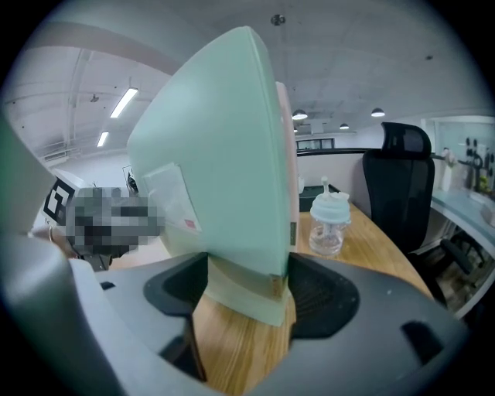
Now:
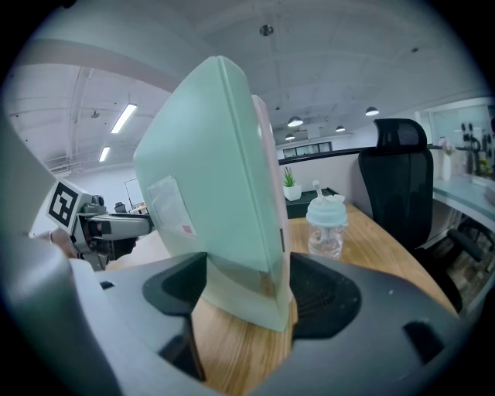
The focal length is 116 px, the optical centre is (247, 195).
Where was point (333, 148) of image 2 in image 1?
[336, 146]
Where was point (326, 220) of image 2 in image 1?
[330, 217]
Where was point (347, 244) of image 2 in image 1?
[347, 241]
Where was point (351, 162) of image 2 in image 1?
[355, 161]
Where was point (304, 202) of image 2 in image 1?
[307, 196]
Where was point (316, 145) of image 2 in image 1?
[319, 141]
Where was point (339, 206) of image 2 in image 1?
[344, 203]
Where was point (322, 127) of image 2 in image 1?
[326, 123]
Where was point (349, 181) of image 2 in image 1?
[351, 180]
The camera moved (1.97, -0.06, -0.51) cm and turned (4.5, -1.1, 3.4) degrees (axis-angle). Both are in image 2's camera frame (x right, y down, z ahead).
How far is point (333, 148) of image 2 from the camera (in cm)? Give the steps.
Same point in image 1: (336, 146)
Lens distortion: too large to triangulate
Estimated depth ~ 444.5 cm
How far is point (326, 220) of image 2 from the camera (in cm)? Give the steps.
Same point in image 1: (330, 217)
Lens distortion: too large to triangulate
Estimated depth ~ 21.3 cm
